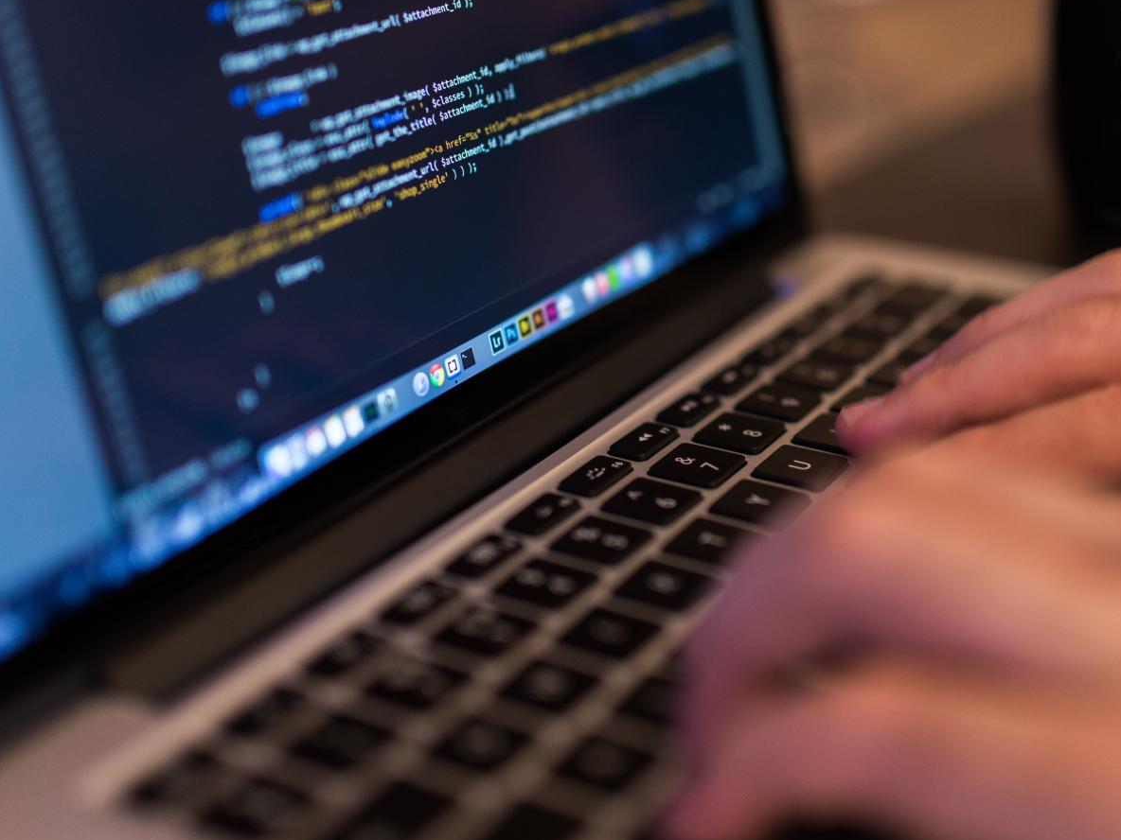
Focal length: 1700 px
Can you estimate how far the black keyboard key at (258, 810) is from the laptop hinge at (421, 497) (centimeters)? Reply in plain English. approx 9.1 centimeters
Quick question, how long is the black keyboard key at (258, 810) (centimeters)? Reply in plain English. It's about 1.8 centimeters long.
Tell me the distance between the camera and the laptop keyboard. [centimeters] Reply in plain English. Roughly 30.9 centimeters.
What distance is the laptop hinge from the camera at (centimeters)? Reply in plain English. 35.0 centimeters from the camera.
